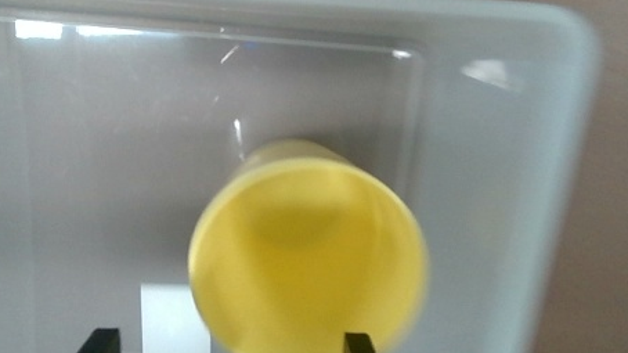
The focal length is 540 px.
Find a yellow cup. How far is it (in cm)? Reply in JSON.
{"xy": [309, 255], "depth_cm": 25.1}
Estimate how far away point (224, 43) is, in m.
0.237
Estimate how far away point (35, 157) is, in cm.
24.9
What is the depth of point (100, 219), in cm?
25.7
